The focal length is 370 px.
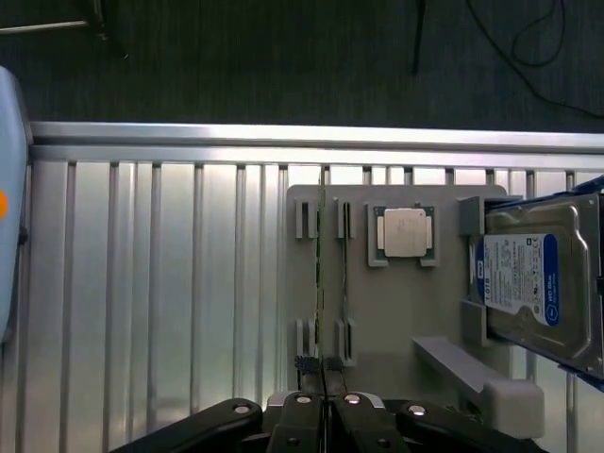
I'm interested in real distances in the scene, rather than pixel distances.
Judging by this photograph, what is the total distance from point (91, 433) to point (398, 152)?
0.390 m

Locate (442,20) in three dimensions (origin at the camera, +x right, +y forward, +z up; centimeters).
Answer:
(47.6, 124.4, 71.3)

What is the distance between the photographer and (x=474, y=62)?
48.87 inches

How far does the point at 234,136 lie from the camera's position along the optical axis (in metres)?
0.352

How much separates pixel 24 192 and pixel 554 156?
499 millimetres

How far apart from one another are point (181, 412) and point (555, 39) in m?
1.582

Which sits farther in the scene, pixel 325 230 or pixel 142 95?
pixel 142 95

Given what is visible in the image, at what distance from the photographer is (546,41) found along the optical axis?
1.260m

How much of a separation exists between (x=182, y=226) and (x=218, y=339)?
0.111 metres

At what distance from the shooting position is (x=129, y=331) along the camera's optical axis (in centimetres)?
34.4

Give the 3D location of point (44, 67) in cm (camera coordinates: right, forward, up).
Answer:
(-82.4, 118.0, 52.5)

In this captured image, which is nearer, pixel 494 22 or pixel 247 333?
pixel 247 333

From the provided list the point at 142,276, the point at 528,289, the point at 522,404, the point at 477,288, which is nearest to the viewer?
the point at 522,404

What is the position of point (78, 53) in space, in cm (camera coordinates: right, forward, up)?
(-71.9, 118.6, 57.4)

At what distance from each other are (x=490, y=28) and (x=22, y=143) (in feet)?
4.675

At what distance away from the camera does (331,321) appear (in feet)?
1.113

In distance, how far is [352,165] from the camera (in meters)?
0.355

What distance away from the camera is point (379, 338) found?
0.341 metres

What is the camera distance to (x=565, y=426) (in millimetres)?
351

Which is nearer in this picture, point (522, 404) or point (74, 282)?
point (522, 404)

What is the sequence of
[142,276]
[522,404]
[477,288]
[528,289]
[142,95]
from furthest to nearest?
[142,95] → [142,276] → [477,288] → [528,289] → [522,404]

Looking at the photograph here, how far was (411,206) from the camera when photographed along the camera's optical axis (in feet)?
1.131

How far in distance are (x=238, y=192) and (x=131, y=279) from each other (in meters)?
0.128
